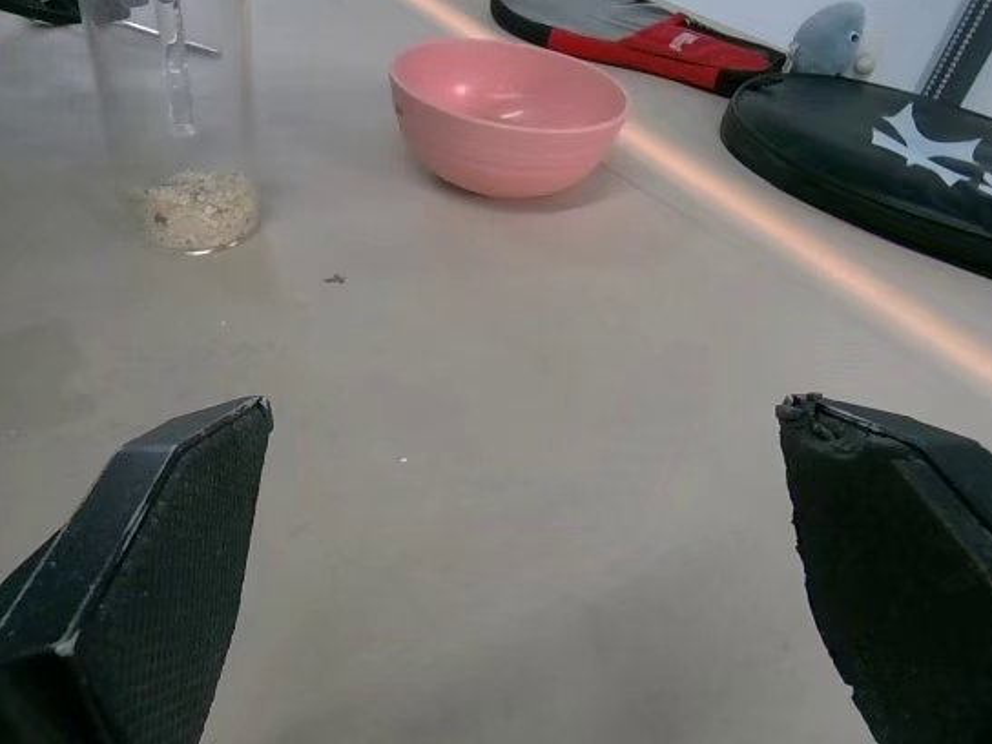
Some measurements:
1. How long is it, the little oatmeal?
The estimate for the length of the little oatmeal is 5.4cm.
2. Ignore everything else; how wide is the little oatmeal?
The breadth of the little oatmeal is about 3.8cm.
